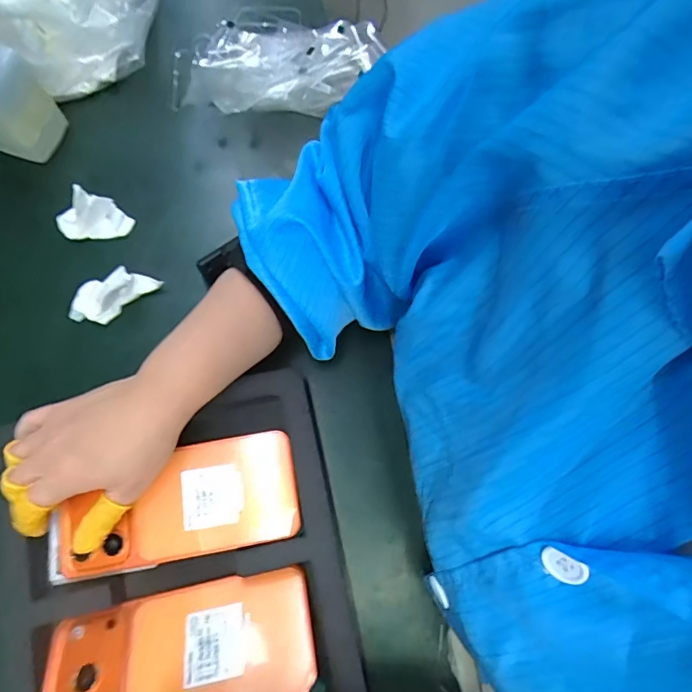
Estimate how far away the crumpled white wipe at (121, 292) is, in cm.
36.9
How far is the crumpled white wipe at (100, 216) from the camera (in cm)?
39.1
